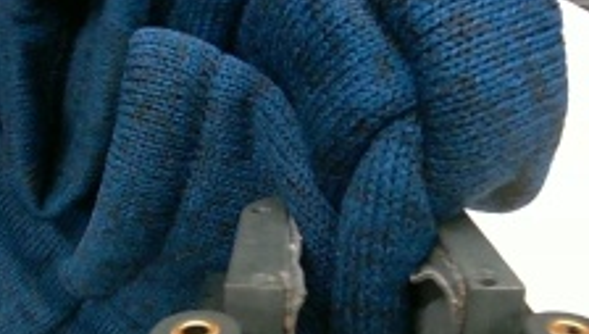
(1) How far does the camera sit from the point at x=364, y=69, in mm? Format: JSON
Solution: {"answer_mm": 82}
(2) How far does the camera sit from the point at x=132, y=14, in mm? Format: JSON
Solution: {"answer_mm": 111}
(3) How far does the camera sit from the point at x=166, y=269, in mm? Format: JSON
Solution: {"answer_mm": 119}
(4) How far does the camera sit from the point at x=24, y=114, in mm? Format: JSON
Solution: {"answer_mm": 143}
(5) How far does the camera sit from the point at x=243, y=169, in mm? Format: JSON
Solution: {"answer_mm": 101}
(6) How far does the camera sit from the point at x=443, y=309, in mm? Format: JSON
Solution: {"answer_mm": 77}
